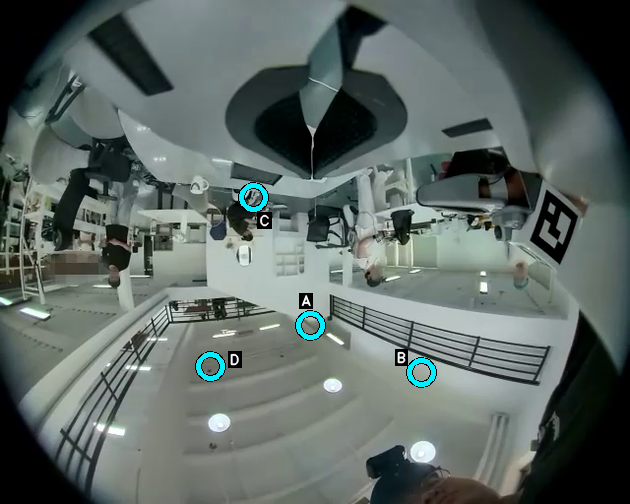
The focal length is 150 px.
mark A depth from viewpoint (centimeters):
721
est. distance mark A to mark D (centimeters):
515
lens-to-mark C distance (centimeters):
224
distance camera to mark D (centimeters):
471
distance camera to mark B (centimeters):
265
